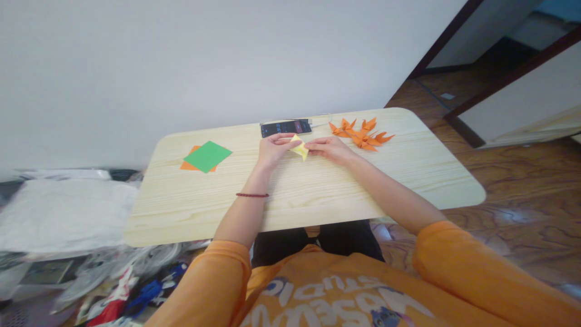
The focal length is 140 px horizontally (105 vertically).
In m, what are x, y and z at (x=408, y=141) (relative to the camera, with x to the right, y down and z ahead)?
(0.310, -0.086, 0.390)

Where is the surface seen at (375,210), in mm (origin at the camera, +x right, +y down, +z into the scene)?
(172, 126, 303)

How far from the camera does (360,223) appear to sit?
427mm

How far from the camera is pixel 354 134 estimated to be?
0.39 m

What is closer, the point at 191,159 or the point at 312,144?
the point at 312,144

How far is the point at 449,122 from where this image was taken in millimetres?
1321

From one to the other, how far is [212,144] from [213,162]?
0.08 meters

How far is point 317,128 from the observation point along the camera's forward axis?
42.7cm

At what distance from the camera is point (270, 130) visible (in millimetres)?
427

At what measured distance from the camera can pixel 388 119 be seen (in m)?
0.44

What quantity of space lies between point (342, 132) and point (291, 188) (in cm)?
25.1

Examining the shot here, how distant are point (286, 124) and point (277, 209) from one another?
31.3 centimetres

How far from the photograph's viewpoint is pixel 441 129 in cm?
131.6

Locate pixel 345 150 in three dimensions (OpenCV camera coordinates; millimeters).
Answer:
(107, -41, 300)

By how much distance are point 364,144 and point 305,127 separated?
0.567 ft

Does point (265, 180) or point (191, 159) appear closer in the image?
point (265, 180)

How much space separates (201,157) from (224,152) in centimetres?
6.5

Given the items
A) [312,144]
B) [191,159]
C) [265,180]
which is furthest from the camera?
[191,159]

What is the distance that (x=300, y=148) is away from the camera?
1.100ft

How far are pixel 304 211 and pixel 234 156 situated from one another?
0.856ft

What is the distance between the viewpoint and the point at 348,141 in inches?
15.59

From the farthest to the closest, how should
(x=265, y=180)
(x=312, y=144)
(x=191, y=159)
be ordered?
(x=191, y=159) → (x=312, y=144) → (x=265, y=180)
